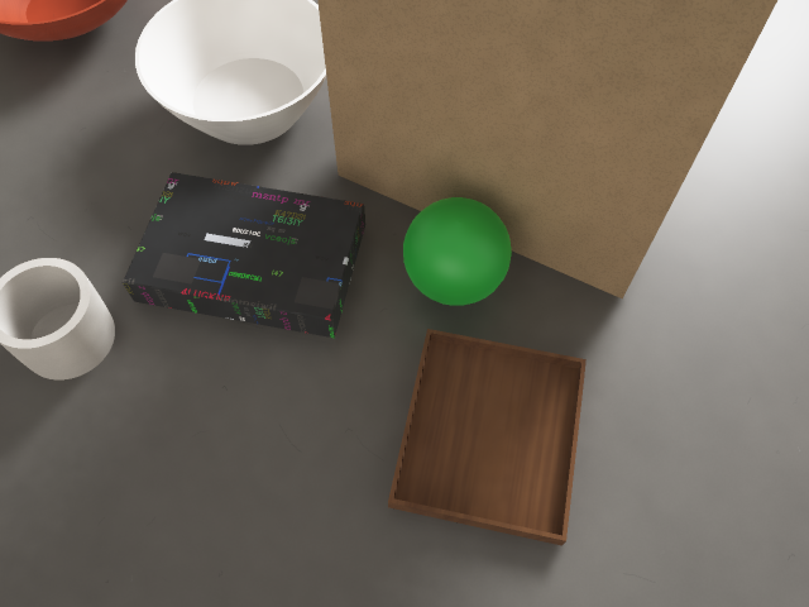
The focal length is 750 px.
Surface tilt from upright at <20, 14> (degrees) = 60
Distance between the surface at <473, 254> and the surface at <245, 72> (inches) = 8.7
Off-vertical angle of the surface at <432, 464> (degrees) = 90
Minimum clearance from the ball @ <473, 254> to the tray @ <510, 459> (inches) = 0.6
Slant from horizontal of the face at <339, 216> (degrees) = 0
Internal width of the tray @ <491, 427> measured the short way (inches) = 3.1
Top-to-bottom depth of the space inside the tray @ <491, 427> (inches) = 0.3
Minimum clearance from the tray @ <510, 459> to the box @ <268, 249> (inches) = 1.9
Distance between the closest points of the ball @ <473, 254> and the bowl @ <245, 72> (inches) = 3.8
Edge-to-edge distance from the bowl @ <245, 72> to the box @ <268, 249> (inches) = 1.1
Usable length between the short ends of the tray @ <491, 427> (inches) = 3.5
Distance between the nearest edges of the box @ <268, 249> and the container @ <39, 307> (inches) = 0.5
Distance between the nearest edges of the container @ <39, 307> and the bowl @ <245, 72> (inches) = 4.0
